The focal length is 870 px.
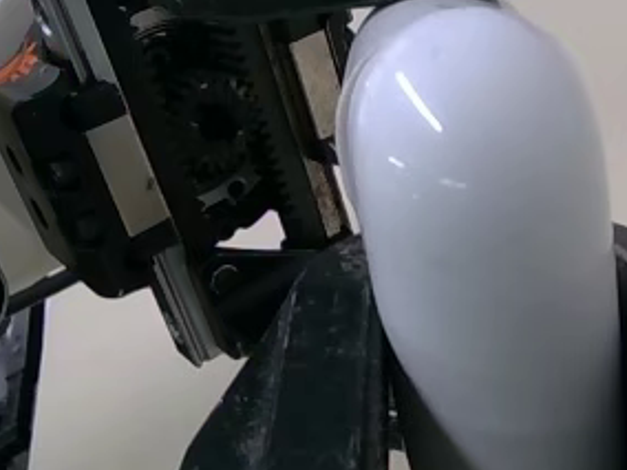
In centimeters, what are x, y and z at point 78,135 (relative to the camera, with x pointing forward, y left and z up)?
(14.4, 3.8, 1.7)

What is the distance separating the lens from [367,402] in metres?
0.064

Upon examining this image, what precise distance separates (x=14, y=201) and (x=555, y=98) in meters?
0.118

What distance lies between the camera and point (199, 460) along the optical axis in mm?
64

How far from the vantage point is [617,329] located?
0.071m

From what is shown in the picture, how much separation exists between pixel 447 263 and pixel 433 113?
0.46 inches

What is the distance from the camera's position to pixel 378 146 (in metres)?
0.068

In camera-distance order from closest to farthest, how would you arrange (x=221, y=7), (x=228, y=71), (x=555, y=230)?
(x=555, y=230)
(x=221, y=7)
(x=228, y=71)

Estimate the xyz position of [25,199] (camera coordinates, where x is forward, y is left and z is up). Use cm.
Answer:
(15.8, 5.1, 0.7)

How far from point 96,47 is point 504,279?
0.097 m

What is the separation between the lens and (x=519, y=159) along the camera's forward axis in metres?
0.064

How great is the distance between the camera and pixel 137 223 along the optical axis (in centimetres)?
15.3

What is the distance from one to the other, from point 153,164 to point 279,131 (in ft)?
0.077

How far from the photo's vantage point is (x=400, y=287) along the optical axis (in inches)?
2.74

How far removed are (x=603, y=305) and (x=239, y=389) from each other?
0.030 meters

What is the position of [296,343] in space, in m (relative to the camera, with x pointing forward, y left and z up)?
(0.071, 0.001, -0.009)

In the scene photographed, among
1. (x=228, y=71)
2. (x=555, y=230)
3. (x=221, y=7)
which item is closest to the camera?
(x=555, y=230)

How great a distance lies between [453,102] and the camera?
0.214ft

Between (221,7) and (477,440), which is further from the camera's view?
(221,7)

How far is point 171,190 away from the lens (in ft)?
0.505
